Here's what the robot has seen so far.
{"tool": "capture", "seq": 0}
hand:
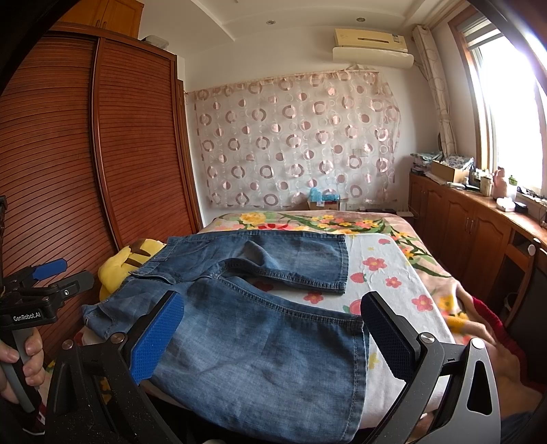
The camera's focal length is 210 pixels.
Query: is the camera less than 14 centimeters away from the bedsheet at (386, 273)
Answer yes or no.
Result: no
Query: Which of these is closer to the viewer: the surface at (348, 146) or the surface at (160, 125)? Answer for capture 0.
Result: surface at (160, 125)
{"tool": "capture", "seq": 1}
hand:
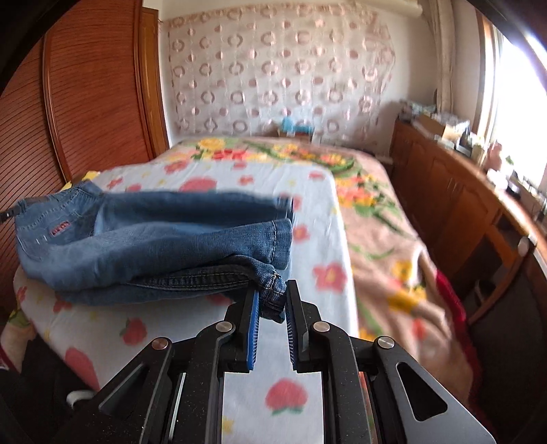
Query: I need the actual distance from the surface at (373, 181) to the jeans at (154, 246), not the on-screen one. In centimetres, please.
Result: 105.9
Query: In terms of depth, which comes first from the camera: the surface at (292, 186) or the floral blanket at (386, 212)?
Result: surface at (292, 186)
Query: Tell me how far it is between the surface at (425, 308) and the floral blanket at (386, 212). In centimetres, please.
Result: 44.3
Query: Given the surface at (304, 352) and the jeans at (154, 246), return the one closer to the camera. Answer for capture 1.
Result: surface at (304, 352)
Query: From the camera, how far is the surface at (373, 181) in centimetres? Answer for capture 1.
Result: 97.1
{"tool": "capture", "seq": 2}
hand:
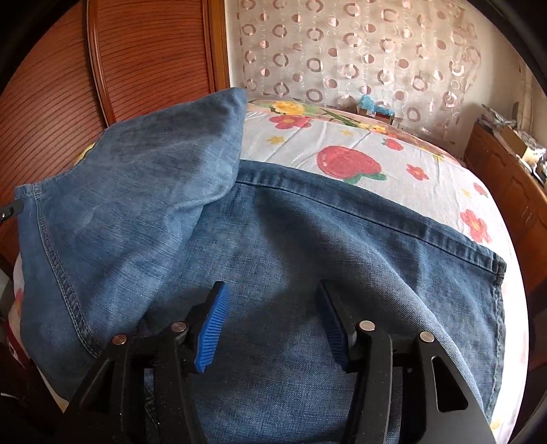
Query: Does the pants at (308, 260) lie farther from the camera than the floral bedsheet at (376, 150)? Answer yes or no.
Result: no
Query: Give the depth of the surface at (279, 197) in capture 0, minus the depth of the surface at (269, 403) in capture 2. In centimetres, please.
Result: 211.1
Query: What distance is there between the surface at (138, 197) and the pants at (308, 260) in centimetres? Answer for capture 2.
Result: 13.0
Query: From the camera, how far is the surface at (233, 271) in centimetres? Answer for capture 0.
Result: 26.7
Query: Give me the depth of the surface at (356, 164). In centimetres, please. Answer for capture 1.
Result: 112.8
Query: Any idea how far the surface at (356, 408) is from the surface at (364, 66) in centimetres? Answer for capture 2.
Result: 196.6
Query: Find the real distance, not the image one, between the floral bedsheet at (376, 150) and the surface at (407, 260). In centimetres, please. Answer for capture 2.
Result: 18.8
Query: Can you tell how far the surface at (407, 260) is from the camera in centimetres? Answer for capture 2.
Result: 13.7
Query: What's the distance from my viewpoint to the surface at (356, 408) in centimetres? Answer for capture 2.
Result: 4.2
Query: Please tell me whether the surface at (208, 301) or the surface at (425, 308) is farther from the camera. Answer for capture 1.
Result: surface at (425, 308)
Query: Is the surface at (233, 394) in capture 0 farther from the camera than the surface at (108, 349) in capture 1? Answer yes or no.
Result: no
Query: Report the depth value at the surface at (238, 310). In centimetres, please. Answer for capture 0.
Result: 20.2
